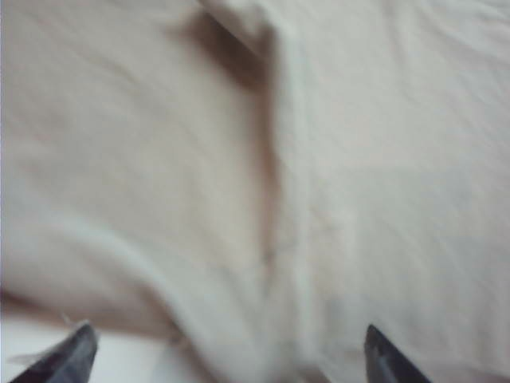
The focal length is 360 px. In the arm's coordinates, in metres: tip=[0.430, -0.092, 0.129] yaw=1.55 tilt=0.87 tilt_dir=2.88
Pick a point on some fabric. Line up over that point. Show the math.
Fabric: pixel (266, 179)
Spot straight below the gripper: (191, 327)
Error right in the picture ≈ 0.034 m
Error up in the picture ≈ 0.079 m
Picture right, in the arm's axes = (cos(yaw), sin(yaw)) = (cos(1.55), sin(1.55)) = (0.021, 1.000)
Picture up, in the arm's axes = (-sin(yaw), cos(yaw)) = (-1.000, 0.021)
Move = error right × picture right + error up × picture up = 0.034 × (0.021, 1.000) + 0.079 × (-1.000, 0.021) = (-0.078, 0.036) m
New position = tip + move = (0.430, -0.092) + (-0.078, 0.036) = (0.352, -0.056) m
Length of the move = √((-0.078)² + 0.036²) = 0.086 m
Lined up before moving (within 0.02 m)? 0.086 ≥ 0.02, so no
